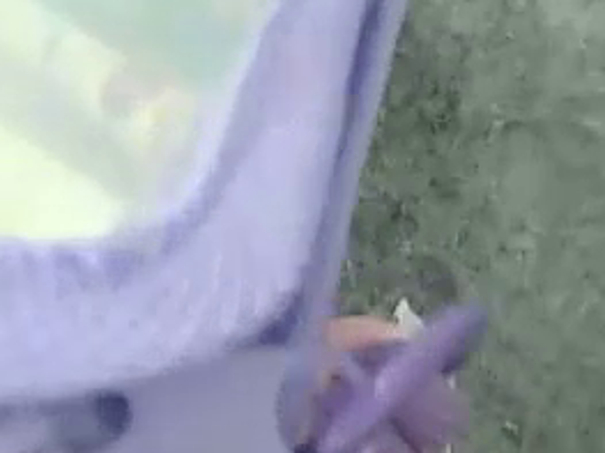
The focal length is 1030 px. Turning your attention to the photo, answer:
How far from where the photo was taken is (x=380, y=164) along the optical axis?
232 millimetres

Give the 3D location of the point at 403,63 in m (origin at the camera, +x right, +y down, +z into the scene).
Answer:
(0.023, -0.036, 0.238)

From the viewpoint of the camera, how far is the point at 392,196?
230 millimetres

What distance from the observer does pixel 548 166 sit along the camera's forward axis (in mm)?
229

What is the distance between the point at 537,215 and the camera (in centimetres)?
22.7

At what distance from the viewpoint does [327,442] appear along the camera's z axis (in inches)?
4.51

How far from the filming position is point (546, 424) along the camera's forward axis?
8.50 inches

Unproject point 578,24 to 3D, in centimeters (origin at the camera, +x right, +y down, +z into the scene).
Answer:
(6.1, -4.4, 23.6)

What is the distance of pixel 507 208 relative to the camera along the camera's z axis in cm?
22.8

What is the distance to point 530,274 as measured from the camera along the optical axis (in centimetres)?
22.4

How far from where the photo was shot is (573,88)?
233 millimetres
